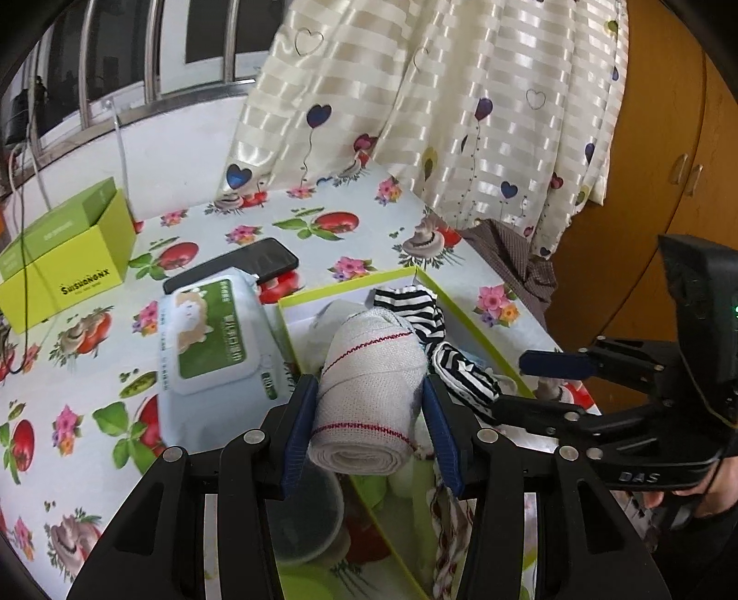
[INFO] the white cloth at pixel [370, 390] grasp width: 41 mm
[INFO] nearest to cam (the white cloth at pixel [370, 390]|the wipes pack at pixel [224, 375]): the white cloth
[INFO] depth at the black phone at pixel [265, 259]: 324 mm
